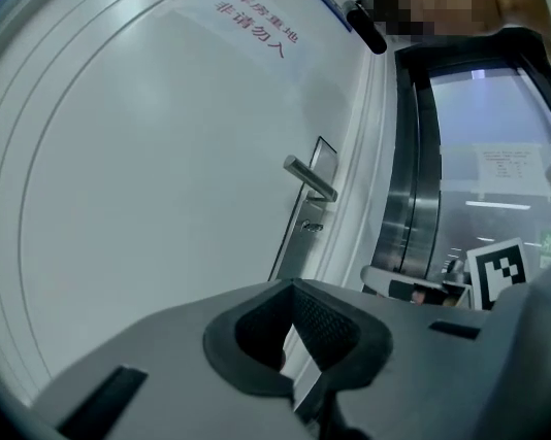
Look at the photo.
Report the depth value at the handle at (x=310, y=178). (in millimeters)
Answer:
232 mm
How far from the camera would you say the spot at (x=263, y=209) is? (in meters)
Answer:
0.270 m
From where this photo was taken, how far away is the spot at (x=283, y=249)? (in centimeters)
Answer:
29.8 cm
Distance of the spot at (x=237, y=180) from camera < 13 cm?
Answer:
Nope
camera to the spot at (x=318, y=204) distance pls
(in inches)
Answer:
12.6 in
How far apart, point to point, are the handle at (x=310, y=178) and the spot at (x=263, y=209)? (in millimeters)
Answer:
95 mm
